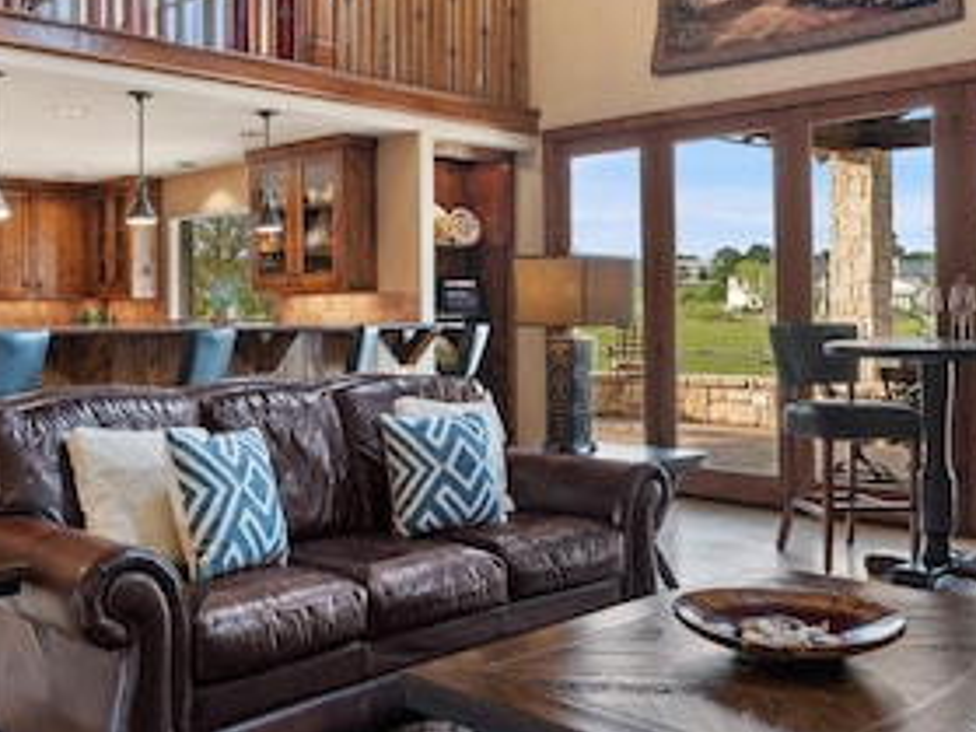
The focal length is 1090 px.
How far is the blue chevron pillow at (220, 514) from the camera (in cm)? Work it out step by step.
Edge pixels: (197, 426), (223, 577)
Physical size ≈ 39.1 cm
Size in the image = sqrt((223 - 197)^2 + (577 - 426)^2) = 153 px
Distance from the camera = focal length * physical size / size in the image = 1090 * 39.1 / 153 = 278.6 cm
